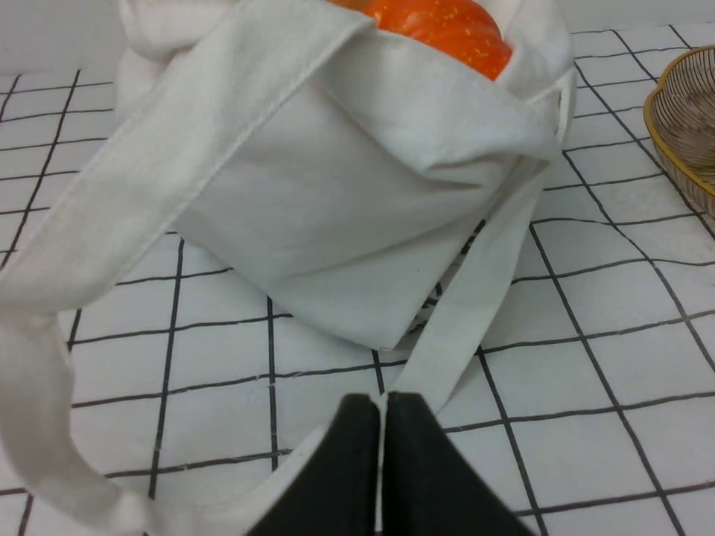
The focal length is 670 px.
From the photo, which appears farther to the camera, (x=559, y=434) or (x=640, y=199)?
(x=640, y=199)

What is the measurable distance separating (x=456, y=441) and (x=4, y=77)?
46.3 cm

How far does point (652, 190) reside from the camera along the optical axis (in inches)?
15.18

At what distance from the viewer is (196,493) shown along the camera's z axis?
259 mm

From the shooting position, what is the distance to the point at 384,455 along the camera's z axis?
102mm

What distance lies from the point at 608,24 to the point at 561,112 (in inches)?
14.97

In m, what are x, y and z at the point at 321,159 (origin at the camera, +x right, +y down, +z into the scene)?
(-0.012, -0.036, 0.221)

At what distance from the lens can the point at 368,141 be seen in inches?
8.49

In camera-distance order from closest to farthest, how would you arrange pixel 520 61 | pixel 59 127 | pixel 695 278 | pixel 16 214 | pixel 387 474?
pixel 387 474, pixel 520 61, pixel 695 278, pixel 16 214, pixel 59 127

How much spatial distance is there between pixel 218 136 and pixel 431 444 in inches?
3.98

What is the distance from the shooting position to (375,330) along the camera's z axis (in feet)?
0.927

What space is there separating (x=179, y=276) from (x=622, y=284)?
8.79 inches

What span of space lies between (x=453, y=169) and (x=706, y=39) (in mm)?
430

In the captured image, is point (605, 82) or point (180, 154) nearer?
point (180, 154)

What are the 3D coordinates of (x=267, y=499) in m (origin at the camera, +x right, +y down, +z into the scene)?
(-0.034, 0.087, 0.252)

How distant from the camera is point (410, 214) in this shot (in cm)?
23.8

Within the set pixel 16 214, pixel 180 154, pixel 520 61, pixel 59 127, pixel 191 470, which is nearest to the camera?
pixel 180 154

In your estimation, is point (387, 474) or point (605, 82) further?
point (605, 82)

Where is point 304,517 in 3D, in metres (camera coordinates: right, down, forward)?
(-0.006, 0.028, 0.077)

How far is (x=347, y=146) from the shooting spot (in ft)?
0.712

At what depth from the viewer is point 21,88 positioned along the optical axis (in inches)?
20.39

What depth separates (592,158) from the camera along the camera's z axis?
1.360ft

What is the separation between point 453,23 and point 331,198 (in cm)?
7.0
